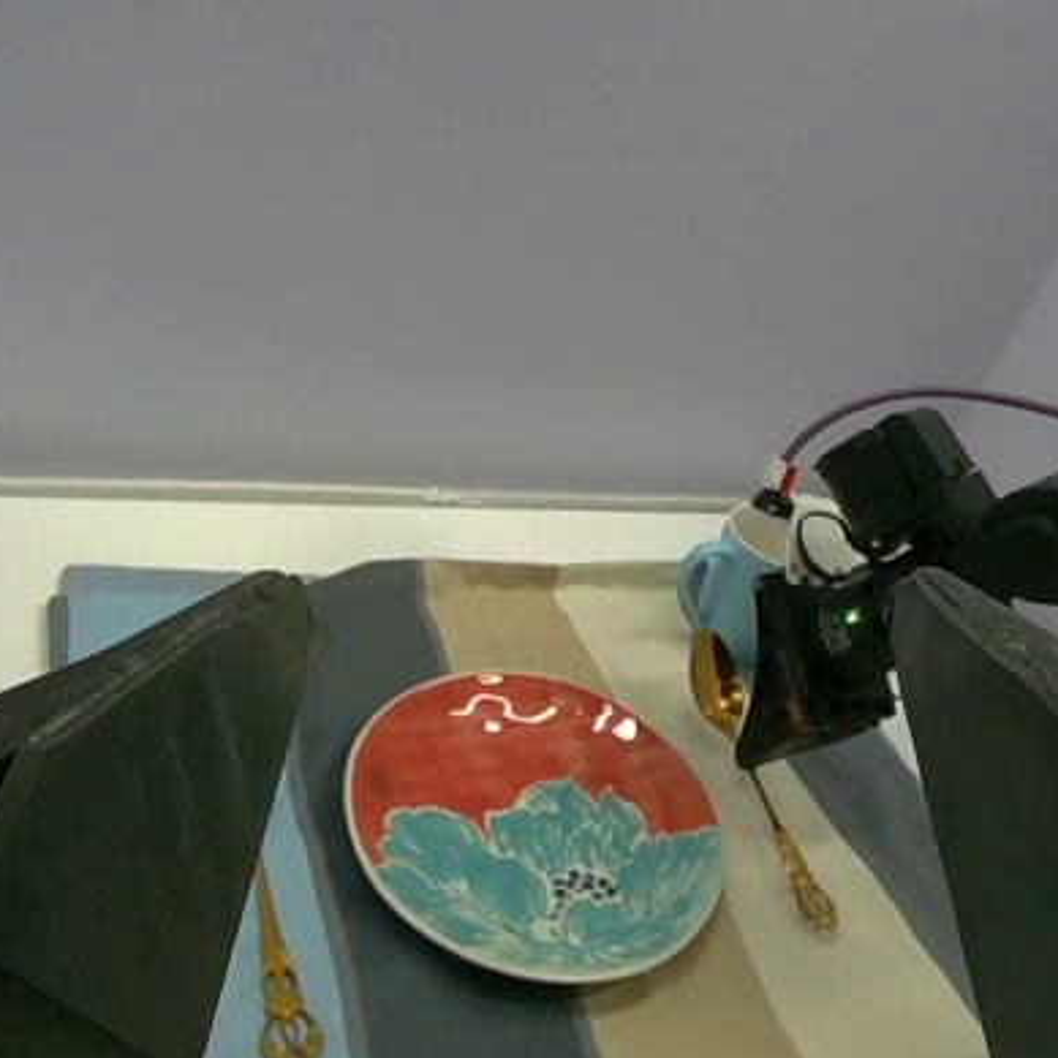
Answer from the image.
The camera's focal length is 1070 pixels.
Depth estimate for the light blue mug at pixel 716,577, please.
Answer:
78.3 centimetres
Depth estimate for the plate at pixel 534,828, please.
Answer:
59.6 centimetres
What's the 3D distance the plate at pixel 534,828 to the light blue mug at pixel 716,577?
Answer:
25.1 centimetres
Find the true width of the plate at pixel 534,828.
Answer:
21.5 centimetres
